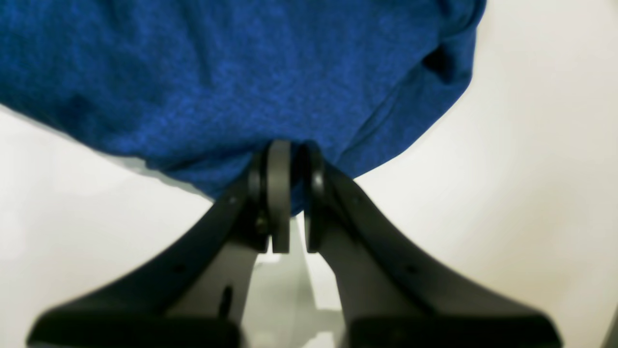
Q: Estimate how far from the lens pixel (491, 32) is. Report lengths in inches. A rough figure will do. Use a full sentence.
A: The z-distance from the camera to pixel (491, 32) is 7in.
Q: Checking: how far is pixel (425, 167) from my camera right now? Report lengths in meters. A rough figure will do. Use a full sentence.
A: The camera sees pixel (425, 167) at a depth of 0.17m.
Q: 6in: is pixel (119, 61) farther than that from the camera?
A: no
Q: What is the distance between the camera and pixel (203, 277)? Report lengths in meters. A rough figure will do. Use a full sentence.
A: Pixel (203, 277) appears at a camera distance of 0.06m.
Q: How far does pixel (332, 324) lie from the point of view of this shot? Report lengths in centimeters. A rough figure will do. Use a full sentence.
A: From the viewpoint of this photo, pixel (332, 324) is 16cm away.
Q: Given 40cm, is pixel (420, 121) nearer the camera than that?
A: yes
